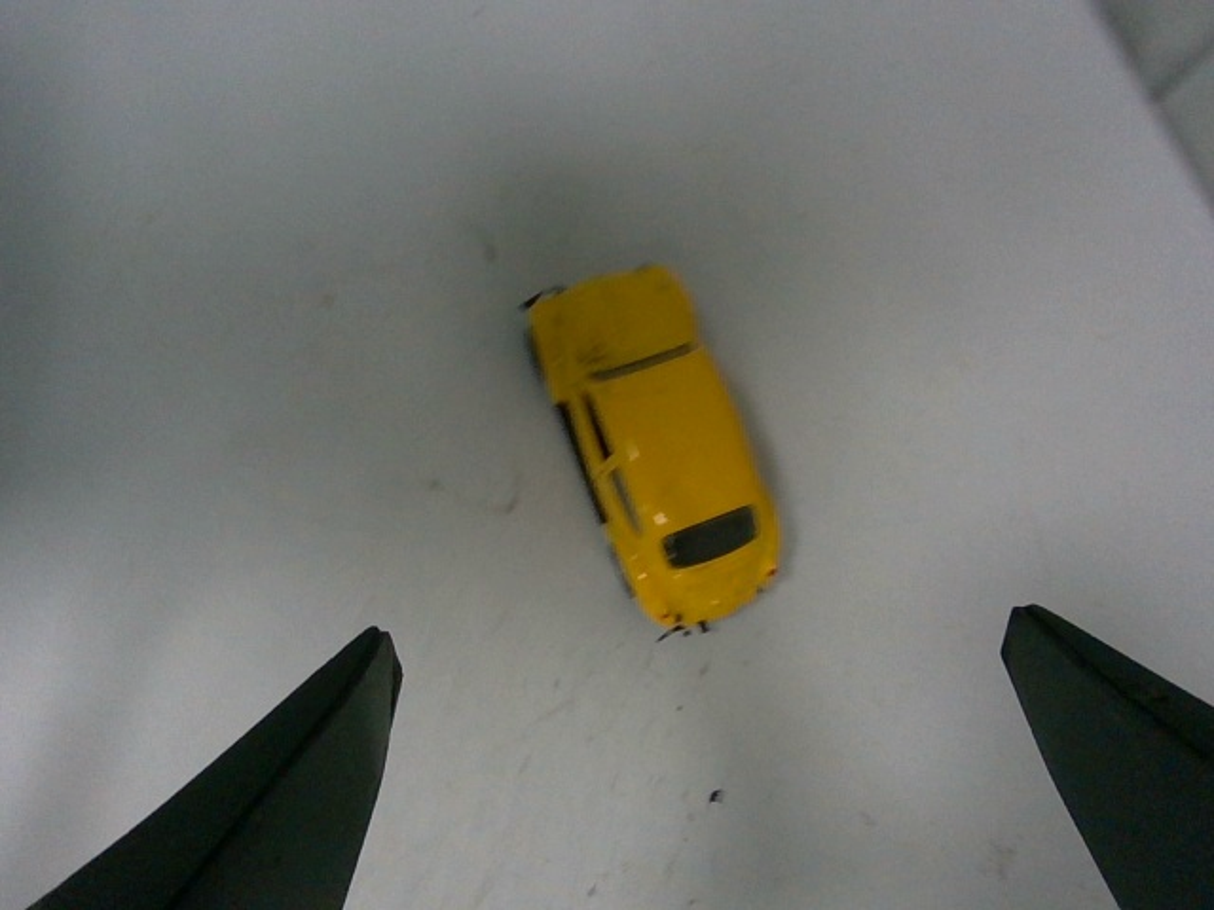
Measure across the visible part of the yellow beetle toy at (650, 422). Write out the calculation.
Actual size ≈ 10.1 cm
Edge pixels: (591, 280), (730, 613)
Size in the image = √((730 − 591)² + (613 − 280)²) = 361 px
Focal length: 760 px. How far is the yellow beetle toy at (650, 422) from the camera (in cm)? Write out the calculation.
Distance = focal length × actual size / size in the image = 760 × 10.1 / 361 = 21.3 cm
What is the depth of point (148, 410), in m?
0.217
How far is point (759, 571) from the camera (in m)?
0.208
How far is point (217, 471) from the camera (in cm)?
21.5
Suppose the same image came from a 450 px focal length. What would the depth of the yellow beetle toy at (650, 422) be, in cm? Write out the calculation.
Distance = focal length × actual size / size in the image = 450 × 10.1 / 361 = 12.6 cm
